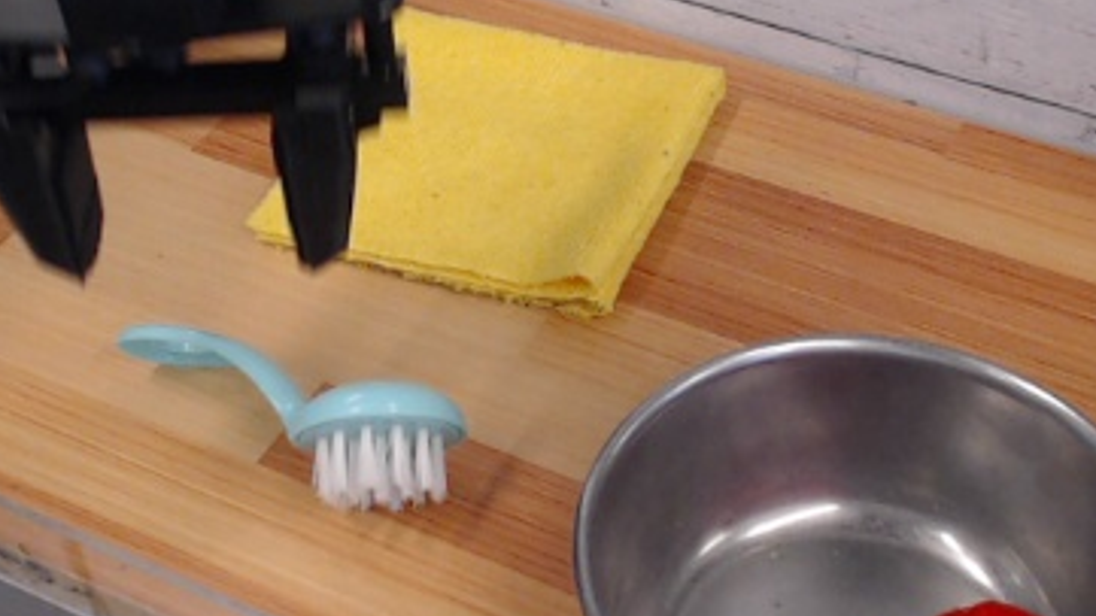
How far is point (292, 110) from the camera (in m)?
0.373
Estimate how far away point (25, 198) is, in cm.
38.9
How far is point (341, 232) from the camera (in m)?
0.402
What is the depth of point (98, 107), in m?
0.383
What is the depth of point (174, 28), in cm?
36.0
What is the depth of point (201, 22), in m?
0.359
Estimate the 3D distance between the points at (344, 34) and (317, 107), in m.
0.017
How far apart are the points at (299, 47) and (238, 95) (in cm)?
1.7
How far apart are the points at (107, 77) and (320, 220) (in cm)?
5.3
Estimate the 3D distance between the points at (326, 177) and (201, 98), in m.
0.030
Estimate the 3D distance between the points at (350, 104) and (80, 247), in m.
0.078
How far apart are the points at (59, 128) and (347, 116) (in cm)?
6.7
